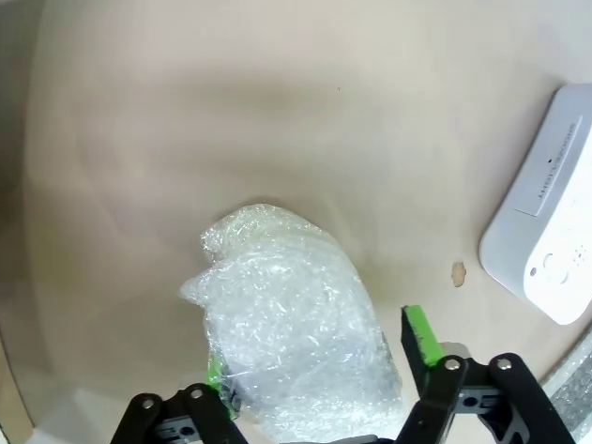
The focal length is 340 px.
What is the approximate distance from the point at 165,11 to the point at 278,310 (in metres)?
0.155

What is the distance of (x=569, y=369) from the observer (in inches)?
7.35

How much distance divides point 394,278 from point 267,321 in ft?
0.325

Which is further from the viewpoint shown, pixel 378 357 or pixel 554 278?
pixel 554 278

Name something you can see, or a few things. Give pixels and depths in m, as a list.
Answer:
- unwrapped clock (551, 232): 0.128 m

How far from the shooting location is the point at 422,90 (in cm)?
15.8

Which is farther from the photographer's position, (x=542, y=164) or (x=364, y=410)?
(x=542, y=164)

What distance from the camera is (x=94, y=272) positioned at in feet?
0.576

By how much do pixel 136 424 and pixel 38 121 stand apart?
6.87 inches

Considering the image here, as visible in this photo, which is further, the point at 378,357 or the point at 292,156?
the point at 292,156

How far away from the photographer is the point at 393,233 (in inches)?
6.88

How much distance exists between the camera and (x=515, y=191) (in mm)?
162

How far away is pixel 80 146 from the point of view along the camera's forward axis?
158 mm

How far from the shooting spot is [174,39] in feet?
0.485

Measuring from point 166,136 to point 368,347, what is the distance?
0.134 m

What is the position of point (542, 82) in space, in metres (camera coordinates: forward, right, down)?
(0.156, 0.150, -0.086)

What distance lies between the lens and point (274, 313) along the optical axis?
10.5cm

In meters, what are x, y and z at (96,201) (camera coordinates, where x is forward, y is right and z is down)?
(0.166, -0.111, -0.012)
